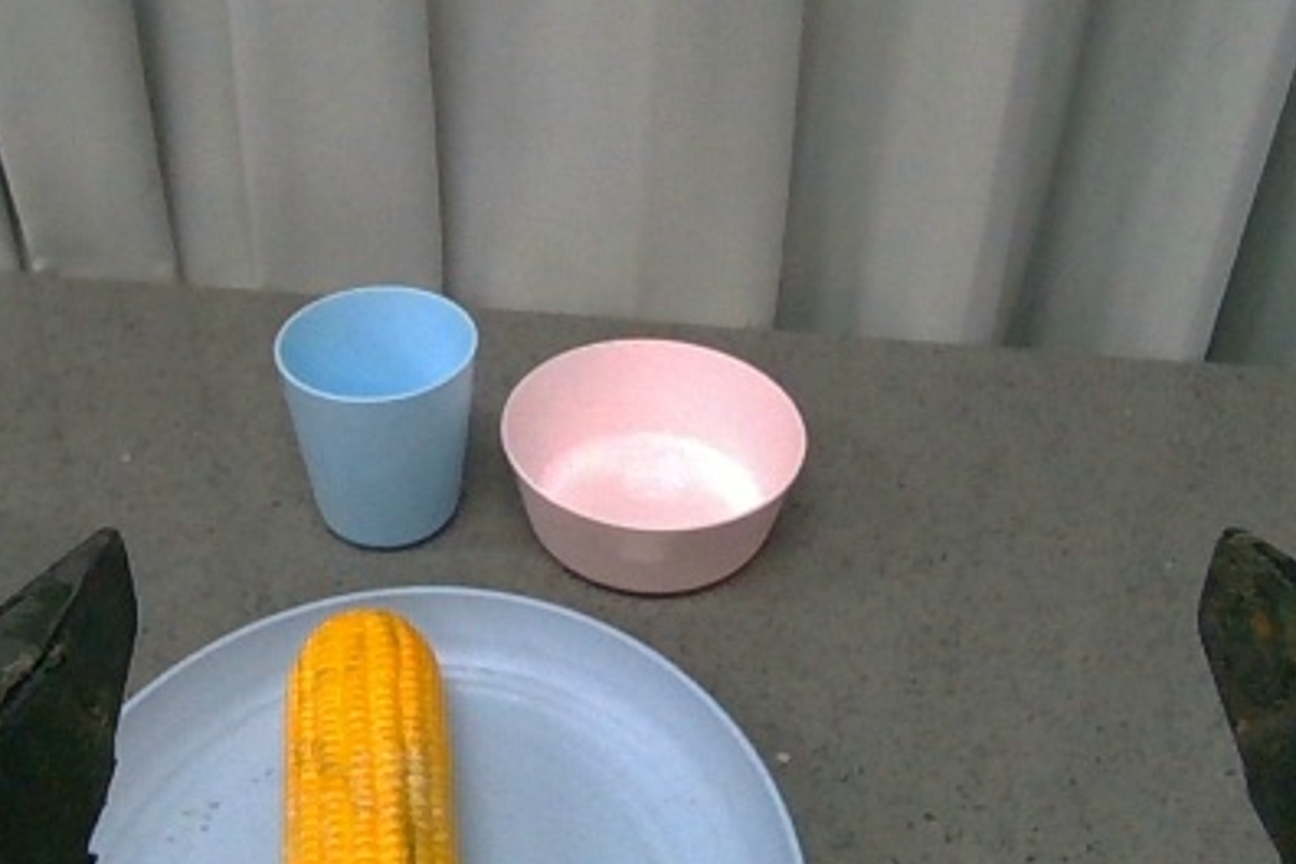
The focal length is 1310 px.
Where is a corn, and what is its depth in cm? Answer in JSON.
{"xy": [371, 760], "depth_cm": 36.7}
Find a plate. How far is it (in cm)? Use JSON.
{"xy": [633, 859], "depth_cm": 39.1}
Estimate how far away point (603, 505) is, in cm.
53.6
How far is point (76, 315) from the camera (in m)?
0.664
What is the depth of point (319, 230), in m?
0.662
